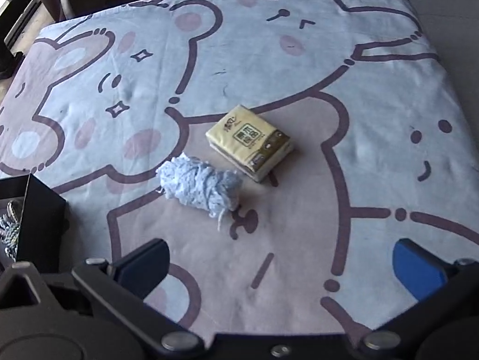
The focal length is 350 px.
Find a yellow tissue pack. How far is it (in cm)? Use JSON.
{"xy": [242, 137], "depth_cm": 34.1}
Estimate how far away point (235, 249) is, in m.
0.309
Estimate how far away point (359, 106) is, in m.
0.389
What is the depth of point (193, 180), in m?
0.303
